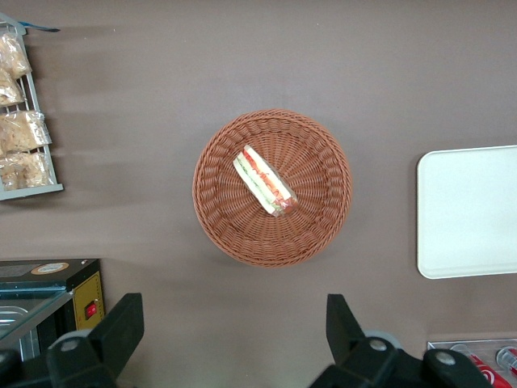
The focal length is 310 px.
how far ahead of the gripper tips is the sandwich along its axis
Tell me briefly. Approx. 37 centimeters.
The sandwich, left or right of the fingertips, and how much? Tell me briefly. 2 centimeters right or so.
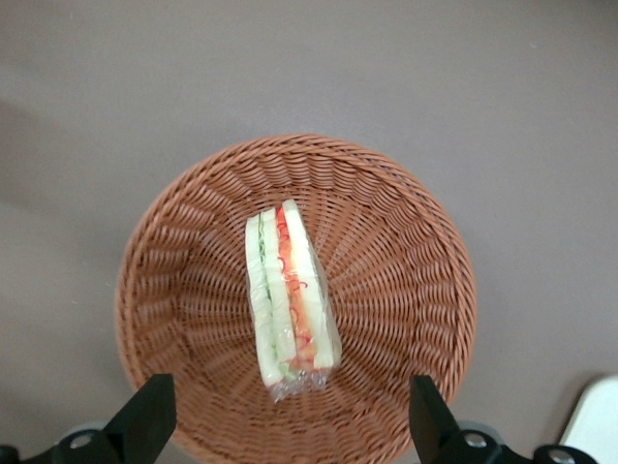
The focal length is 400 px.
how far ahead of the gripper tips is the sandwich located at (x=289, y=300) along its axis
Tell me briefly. Approx. 11 centimeters.
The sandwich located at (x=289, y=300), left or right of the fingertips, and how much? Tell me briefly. 1 centimeter left or so.
